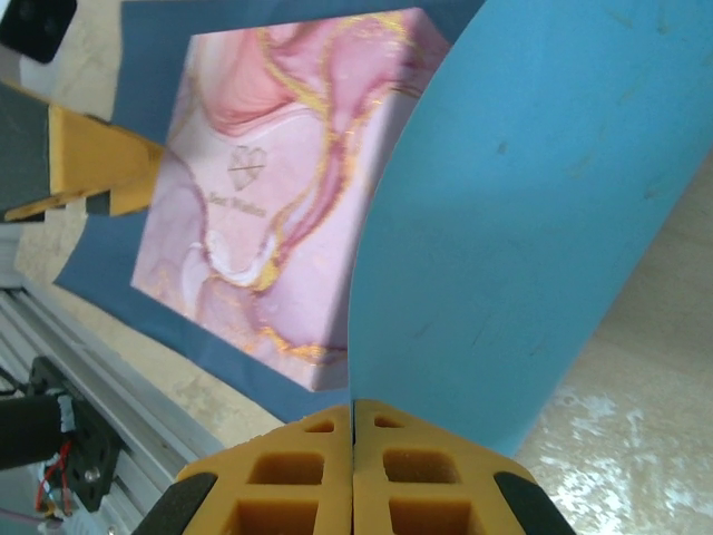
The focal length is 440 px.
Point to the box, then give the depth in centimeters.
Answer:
(280, 190), 19.2 centimeters

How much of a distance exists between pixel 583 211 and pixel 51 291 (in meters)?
0.560

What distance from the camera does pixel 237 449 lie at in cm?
7.1

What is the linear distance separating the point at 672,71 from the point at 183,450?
14.45 inches

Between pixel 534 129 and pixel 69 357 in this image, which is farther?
pixel 69 357

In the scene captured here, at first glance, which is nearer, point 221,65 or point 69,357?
point 221,65

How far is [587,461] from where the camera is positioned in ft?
0.569

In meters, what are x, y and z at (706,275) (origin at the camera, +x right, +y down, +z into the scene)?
(0.128, 0.004, 0.158)

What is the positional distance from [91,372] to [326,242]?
39.5 centimetres

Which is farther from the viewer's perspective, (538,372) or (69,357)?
(69,357)

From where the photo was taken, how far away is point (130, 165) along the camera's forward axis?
0.653 feet

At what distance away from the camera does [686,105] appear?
14.9 cm

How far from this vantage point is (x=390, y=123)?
16.6cm

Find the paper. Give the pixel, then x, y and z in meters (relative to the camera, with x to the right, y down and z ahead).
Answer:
(524, 223), at (0.057, -0.014, 0.146)

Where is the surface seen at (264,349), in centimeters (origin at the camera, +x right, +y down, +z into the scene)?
(-3.8, 3.6, 18.5)

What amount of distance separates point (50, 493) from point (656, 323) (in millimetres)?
512

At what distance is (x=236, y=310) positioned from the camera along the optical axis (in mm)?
199

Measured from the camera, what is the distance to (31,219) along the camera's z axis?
0.767 feet

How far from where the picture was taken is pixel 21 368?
535mm
